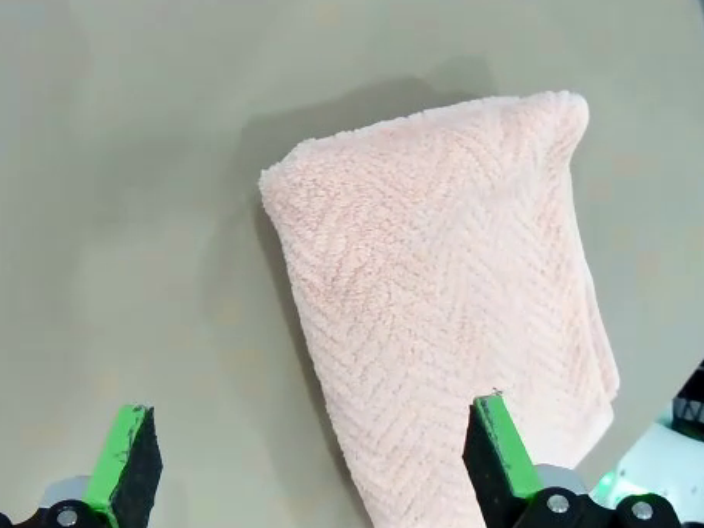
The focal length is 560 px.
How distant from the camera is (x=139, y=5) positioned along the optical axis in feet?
0.783

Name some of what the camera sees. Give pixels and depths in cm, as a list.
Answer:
- towel (455, 328): 27.7 cm

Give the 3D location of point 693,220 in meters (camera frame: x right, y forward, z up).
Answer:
(0.395, 0.561, 0.048)

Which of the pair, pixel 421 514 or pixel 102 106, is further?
pixel 421 514

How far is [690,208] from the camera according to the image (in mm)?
555

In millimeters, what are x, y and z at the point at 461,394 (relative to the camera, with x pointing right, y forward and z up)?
(57, 281, -68)

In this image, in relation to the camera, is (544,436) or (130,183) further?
(544,436)

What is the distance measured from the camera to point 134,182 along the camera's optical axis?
244mm

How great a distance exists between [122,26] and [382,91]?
15.2 centimetres

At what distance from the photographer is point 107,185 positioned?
0.237 metres

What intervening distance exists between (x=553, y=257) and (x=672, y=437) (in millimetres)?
578

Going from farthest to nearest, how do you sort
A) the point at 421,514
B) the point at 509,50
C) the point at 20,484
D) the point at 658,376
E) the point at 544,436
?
1. the point at 658,376
2. the point at 509,50
3. the point at 544,436
4. the point at 421,514
5. the point at 20,484

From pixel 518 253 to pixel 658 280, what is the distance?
12.02 inches

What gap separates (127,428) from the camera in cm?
12.2

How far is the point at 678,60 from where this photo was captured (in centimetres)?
54.5

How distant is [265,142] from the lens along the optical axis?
0.279 m

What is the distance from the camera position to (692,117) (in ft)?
1.843

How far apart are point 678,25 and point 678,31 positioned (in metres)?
0.010
